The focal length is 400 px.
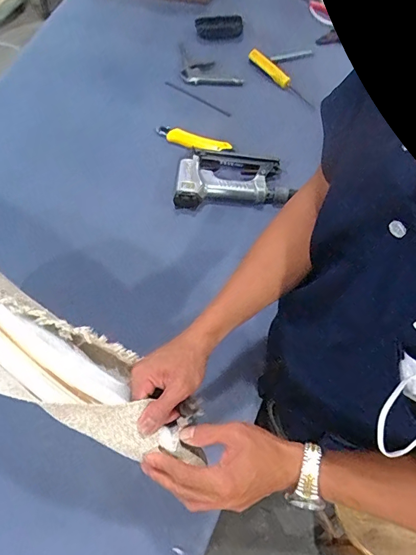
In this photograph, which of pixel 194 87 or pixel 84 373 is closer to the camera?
pixel 84 373

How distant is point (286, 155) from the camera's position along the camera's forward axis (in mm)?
800

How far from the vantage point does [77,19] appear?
0.875 meters

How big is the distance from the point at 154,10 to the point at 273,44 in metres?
0.273

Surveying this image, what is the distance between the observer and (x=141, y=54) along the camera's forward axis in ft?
2.921

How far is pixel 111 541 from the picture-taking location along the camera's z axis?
1.842 feet

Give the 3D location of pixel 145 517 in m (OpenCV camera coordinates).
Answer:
(-0.090, 0.344, 0.577)

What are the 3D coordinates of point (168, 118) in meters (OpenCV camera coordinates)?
(-0.082, -0.333, 0.845)

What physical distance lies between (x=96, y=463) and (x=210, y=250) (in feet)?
1.290

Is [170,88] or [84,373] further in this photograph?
[170,88]

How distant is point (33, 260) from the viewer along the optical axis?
70.5cm

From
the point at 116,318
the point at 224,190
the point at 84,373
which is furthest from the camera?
the point at 224,190

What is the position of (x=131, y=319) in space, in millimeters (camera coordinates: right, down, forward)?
(-129, 71, 677)

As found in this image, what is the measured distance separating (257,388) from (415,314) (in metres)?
0.434

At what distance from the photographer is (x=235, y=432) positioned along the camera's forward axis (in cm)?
41.4

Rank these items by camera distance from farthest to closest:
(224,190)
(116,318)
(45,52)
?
(45,52)
(224,190)
(116,318)

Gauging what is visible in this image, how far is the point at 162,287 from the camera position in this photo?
2.342 feet

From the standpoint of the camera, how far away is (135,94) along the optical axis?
85.9 centimetres

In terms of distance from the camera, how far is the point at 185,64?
2.961ft

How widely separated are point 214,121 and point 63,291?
0.466 meters

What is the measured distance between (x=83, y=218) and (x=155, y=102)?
30.4 centimetres

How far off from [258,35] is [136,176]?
45.1 cm
